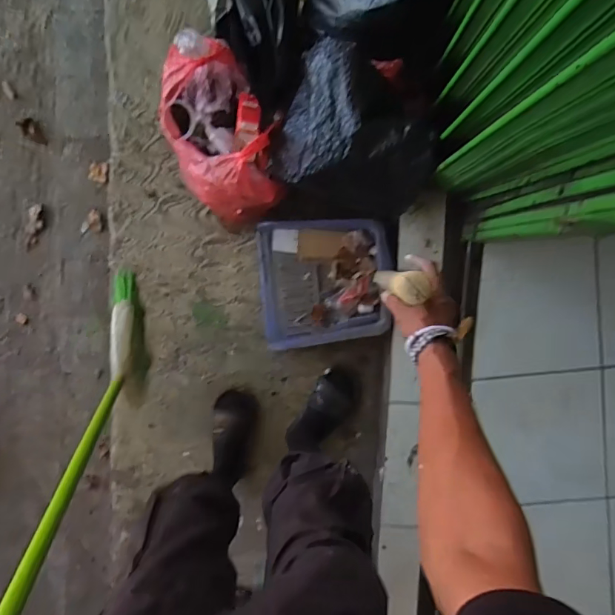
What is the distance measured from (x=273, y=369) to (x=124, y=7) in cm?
92.6

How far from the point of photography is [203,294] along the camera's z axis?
3.786ft

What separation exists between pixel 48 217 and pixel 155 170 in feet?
1.039

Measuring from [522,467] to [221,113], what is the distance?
3.385 feet

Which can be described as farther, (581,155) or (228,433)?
(228,433)

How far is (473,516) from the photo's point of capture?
34.4 centimetres

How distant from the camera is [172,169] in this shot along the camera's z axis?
112.2cm

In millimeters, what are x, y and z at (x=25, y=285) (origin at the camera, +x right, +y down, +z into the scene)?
(-737, -57, 1213)

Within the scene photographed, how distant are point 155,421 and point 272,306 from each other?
0.422 metres

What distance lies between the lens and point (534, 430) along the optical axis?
42.75 inches

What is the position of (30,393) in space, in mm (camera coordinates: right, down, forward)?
(-735, 227, 1233)

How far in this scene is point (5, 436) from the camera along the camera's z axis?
1270 mm

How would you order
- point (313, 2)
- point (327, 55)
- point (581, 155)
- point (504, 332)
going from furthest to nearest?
point (504, 332) → point (313, 2) → point (327, 55) → point (581, 155)

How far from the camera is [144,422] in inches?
46.12

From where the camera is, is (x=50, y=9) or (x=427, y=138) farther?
(x=50, y=9)

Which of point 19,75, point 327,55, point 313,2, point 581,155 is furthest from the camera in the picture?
point 19,75

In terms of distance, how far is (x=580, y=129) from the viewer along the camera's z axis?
0.494 m

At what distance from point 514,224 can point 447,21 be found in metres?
0.383

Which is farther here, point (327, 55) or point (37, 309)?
point (37, 309)

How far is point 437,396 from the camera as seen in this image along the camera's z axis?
474 millimetres

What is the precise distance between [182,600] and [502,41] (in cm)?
80.9

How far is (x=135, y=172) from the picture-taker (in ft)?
3.689

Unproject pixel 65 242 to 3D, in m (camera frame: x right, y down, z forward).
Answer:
(-0.619, -0.166, 1.188)
